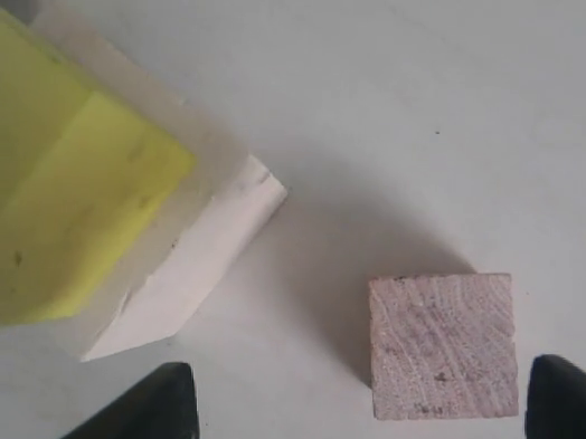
how far till the fingertips are even with the yellow cube at (87, 170)
Use m.
0.019 m
Looking at this frame, should the TCP go left to align with the yellow cube at (87, 170)? (Y/N)
Y
In the approach direction, what's the distance between the fingertips and the tiny cube at (443, 360)? Use m.
0.062 m
State the lateral offset of the tiny cube at (443, 360) with respect to the gripper tips. Use m.
0.029 m to the right
Along the gripper frame's vertical axis, how far is the yellow cube at (87, 170) from where the gripper points? Use m.
0.047 m up
